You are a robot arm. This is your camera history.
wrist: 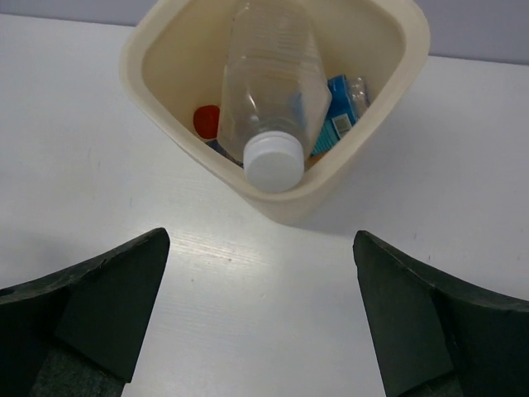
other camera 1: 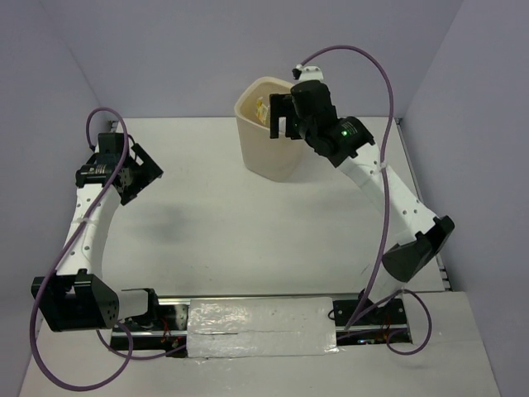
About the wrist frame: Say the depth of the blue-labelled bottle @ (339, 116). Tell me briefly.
Approximately 0.318 m.
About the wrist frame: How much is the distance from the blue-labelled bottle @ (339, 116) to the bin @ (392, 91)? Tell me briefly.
About 0.081 m.
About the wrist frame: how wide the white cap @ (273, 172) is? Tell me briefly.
That'd be about 0.039 m.
